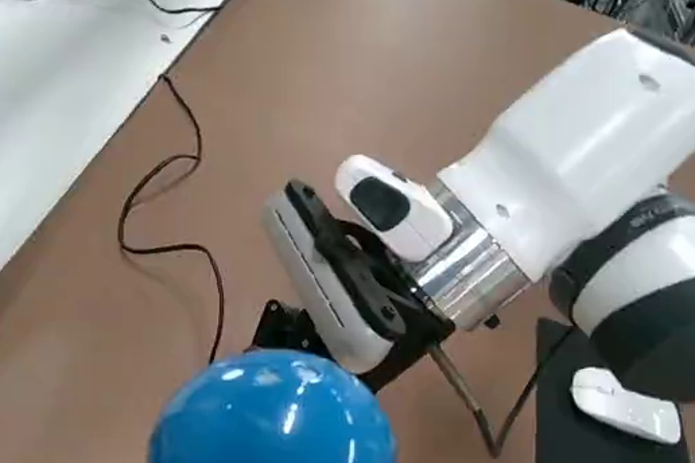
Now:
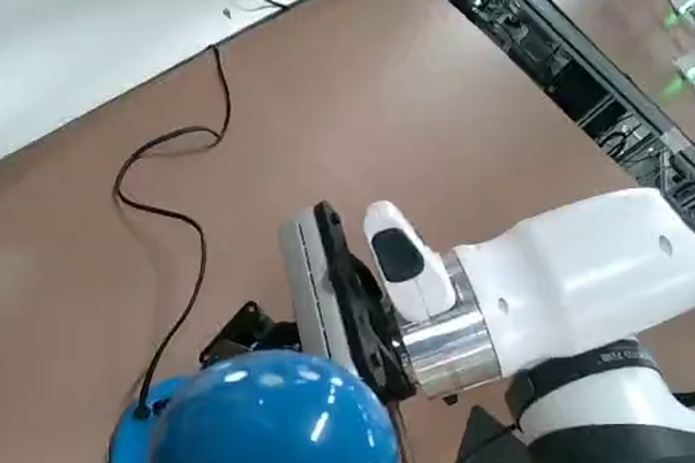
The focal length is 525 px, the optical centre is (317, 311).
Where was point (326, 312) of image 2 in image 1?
[326, 285]
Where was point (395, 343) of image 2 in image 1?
[412, 289]
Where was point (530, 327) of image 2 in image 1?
[539, 223]
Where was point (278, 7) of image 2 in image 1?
[210, 12]
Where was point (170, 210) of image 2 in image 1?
[174, 244]
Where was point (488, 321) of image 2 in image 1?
[494, 233]
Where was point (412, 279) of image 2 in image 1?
[403, 221]
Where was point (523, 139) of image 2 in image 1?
[499, 35]
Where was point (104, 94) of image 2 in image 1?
[80, 162]
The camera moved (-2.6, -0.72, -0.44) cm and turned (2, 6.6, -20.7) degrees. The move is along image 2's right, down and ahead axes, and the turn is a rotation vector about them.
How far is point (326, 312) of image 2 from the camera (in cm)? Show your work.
Same point in image 1: (326, 285)
Lens distortion: small
With the camera's turn undone = (326, 285) rotated by (-2, -6.6, 20.7) degrees = (272, 297)
Shift in x = 272 - 326 = -54 px
Pixels from centre = 272 - 317 = -45 px
Depth = (focal length * move right - pixels from centre * move ahead) / shift = (525 * (-2.6) - (-45) * (-0.44)) / (-54) = (-1365 - 19.8) / (-54) = -1384.8 / (-54) = 25.6 cm
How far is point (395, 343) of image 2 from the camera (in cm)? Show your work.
Same point in image 1: (412, 289)
Lens distortion: small
With the camera's turn undone = (412, 289) rotated by (-2, -6.6, 20.7) degrees = (350, 331)
Shift in x = 350 - 395 = -45 px
Pixels from centre = 350 - 317 = 33 px
Depth = (focal length * move right - pixels from centre * move ahead) / shift = (525 * (-2.6) - 33 * (-0.44)) / (-45) = (-1365 - (-14.52)) / (-45) = -1350.48 / (-45) = 30.0 cm
